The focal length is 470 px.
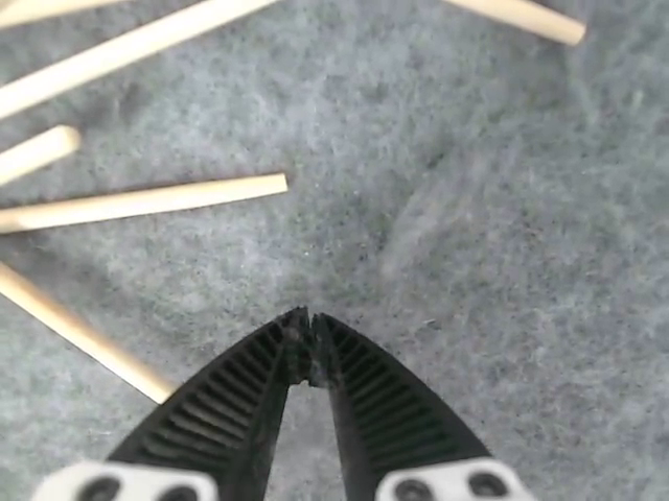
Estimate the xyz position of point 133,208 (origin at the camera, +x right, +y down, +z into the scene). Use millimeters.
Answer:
(-52, -11, 115)

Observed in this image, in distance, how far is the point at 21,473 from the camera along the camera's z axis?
0.14m

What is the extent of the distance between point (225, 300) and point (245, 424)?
4.3 centimetres

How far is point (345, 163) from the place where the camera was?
0.383ft

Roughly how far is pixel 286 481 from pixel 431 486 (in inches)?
3.08

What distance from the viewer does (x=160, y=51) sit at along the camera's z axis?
109mm

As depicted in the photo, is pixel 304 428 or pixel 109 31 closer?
pixel 109 31

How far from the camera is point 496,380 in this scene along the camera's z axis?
0.13 metres

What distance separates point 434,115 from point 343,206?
0.03m

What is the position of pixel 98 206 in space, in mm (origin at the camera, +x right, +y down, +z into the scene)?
(-60, -11, 115)

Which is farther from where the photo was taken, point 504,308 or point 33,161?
point 504,308

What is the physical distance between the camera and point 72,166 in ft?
0.38

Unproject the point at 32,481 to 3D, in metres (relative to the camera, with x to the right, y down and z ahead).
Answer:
(-0.092, 0.068, 0.138)

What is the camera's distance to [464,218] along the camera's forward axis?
119 mm

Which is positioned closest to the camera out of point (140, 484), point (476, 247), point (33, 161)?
point (140, 484)

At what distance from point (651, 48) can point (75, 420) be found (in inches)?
6.95

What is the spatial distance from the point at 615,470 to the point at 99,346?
14.8cm

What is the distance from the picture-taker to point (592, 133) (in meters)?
0.11

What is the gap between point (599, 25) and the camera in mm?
108

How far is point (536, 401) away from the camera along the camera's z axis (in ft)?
0.43

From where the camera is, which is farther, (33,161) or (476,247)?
(476,247)

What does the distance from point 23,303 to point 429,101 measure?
107 millimetres

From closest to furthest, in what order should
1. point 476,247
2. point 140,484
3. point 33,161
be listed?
1. point 140,484
2. point 33,161
3. point 476,247
